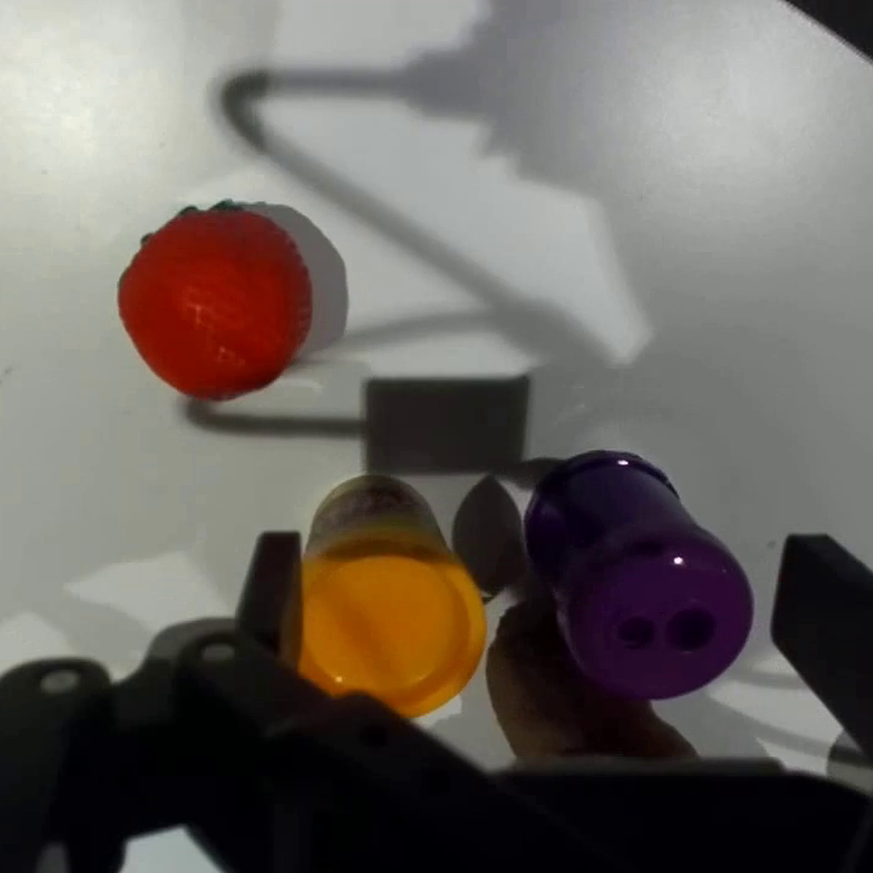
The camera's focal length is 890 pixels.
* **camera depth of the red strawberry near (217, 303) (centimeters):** 20
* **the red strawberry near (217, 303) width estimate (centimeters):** 5
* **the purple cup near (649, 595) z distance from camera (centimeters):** 21
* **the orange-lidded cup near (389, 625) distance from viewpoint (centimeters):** 21
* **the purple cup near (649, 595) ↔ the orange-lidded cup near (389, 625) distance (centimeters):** 6
